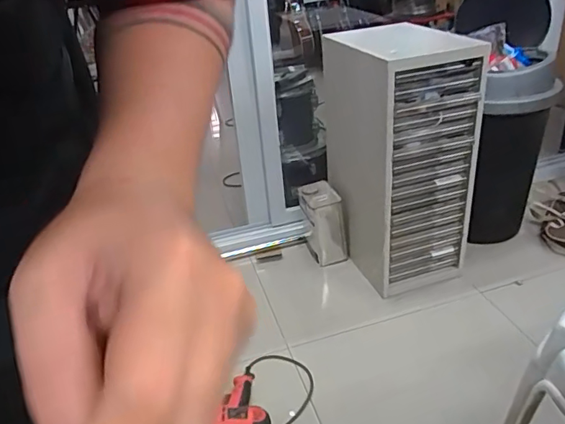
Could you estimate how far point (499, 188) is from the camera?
5.712ft

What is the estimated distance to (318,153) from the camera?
71.08 inches

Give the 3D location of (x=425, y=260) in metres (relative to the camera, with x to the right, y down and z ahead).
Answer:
(0.438, 0.147, 1.470)

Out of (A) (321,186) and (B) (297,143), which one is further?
(B) (297,143)

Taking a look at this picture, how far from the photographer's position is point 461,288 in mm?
1462

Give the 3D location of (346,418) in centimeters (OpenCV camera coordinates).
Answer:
(17.5, 56.6, 132.0)

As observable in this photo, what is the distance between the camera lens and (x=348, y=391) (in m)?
1.364

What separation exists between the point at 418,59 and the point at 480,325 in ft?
2.481

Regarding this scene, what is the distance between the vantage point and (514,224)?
1721mm

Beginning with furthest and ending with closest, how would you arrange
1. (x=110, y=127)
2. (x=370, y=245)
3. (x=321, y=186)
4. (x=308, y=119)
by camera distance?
(x=308, y=119), (x=321, y=186), (x=370, y=245), (x=110, y=127)

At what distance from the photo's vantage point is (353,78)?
1346 millimetres

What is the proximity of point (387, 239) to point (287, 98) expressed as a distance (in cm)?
78.1

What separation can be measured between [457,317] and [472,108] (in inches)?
23.69

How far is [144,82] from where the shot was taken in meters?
0.312

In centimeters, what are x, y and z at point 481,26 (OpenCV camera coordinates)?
(62.6, -58.3, 151.1)

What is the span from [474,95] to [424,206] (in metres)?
0.328

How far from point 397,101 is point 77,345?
1147 mm

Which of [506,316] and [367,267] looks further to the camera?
[367,267]

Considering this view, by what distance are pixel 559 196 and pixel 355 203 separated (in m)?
0.782

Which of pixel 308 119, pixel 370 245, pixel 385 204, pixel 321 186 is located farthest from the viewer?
pixel 308 119

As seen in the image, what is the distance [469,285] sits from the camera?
4.793 ft

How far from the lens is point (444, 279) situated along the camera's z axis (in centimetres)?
149.6

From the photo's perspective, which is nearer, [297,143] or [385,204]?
[385,204]
